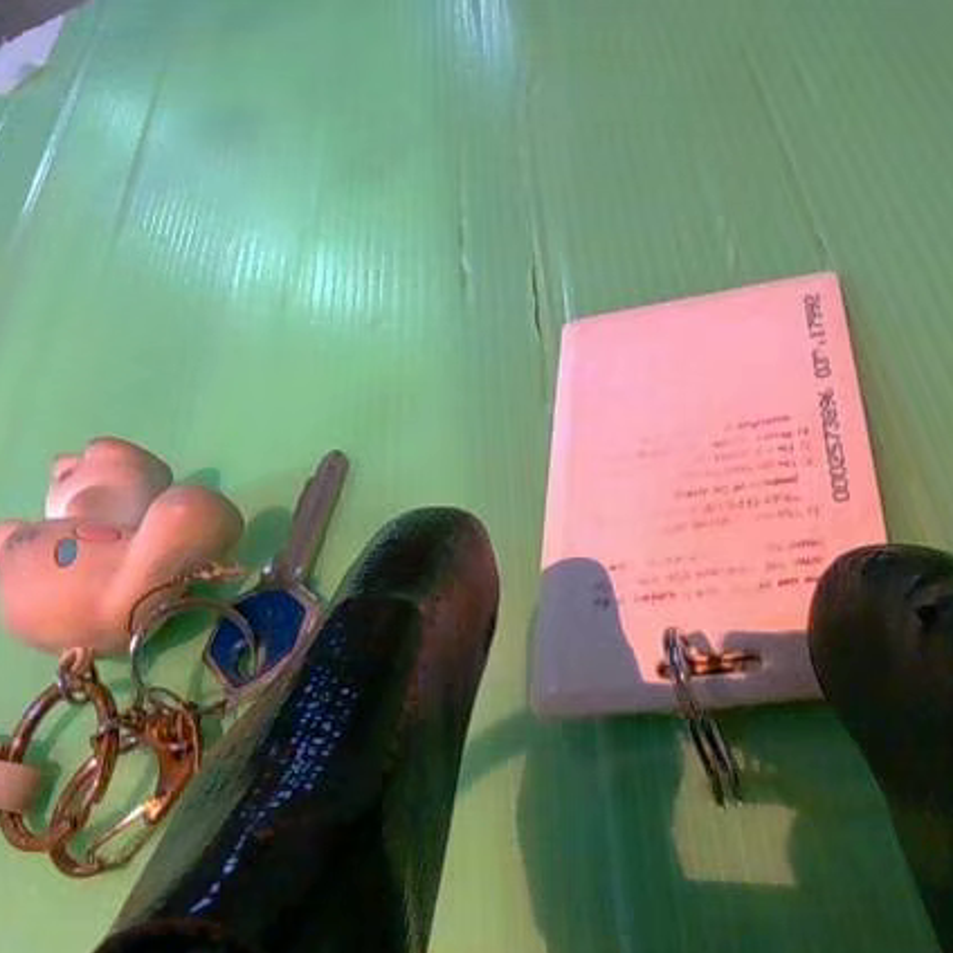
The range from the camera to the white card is 0.134 metres.
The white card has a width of 0.050 metres.
